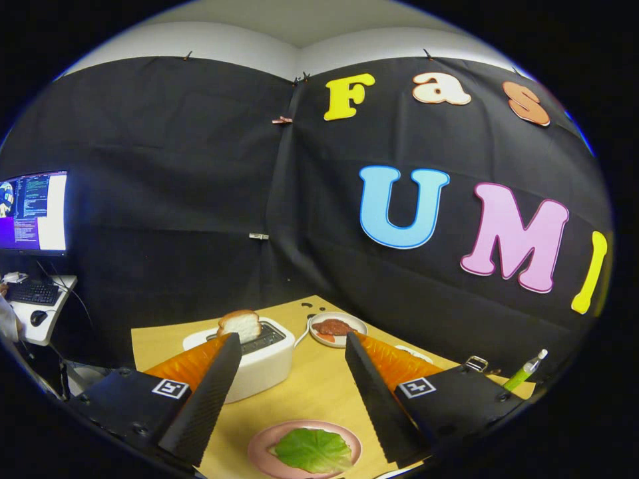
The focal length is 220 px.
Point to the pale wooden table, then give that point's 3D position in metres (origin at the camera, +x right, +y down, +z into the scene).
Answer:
(319, 392), at (0.012, 0.395, 0.375)

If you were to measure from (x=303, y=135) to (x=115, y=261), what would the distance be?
1.094 meters

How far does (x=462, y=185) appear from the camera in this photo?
53.6cm

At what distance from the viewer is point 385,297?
2.396 feet

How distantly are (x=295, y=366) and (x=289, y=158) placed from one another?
41.12 inches

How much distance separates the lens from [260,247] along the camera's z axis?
108.5 centimetres

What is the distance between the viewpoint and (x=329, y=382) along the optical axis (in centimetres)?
41.5

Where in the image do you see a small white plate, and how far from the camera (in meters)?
(361, 325), 0.684 meters

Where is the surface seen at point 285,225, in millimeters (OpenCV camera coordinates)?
(-164, -81, 1060)

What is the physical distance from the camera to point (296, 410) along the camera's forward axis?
0.311 meters

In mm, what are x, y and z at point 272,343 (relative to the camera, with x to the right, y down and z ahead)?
(-81, 215, 345)

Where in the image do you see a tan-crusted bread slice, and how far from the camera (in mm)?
(240, 325), 340 mm

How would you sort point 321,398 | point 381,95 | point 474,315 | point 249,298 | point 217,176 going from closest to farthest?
point 321,398 < point 474,315 < point 381,95 < point 217,176 < point 249,298

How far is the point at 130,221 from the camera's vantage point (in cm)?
60.0

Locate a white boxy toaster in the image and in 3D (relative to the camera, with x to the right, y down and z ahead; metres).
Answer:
(260, 362), at (-0.095, 0.240, 0.304)

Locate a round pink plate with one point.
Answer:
(265,459)

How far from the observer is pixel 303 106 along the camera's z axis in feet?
3.259

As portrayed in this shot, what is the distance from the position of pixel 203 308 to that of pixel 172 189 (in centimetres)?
64.5

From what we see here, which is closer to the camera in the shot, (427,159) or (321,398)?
(321,398)

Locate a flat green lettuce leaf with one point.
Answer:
(313, 450)

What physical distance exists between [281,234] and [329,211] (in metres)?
0.297

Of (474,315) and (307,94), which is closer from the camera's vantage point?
(474,315)

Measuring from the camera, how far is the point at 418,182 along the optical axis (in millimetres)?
638
